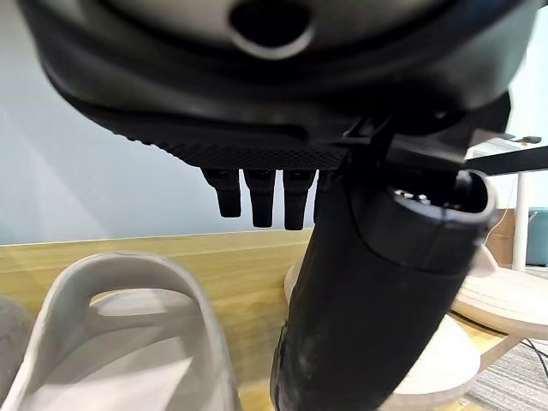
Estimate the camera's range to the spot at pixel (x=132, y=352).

13.7 centimetres

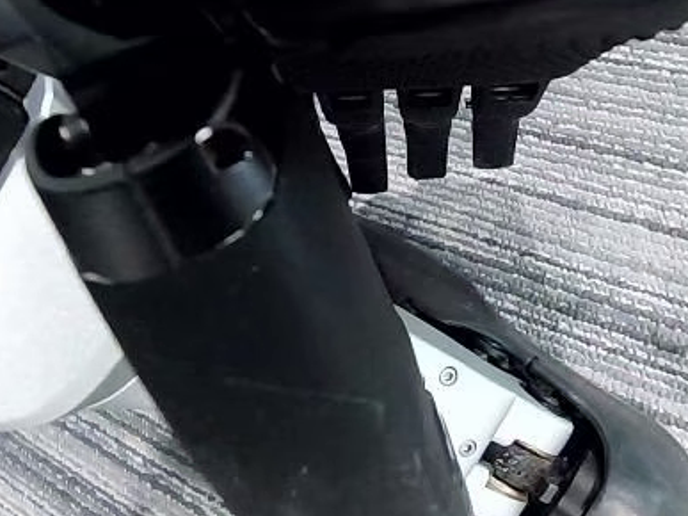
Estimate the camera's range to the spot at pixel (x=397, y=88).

7.1 centimetres

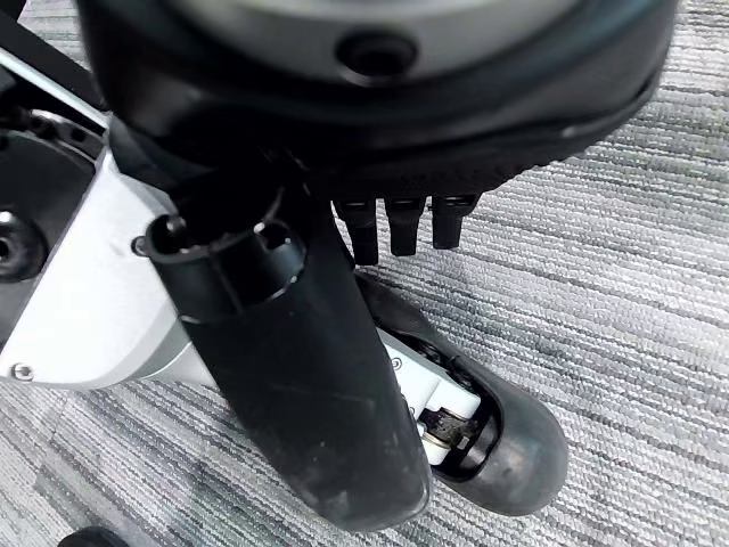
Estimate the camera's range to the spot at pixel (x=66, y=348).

8.5 centimetres

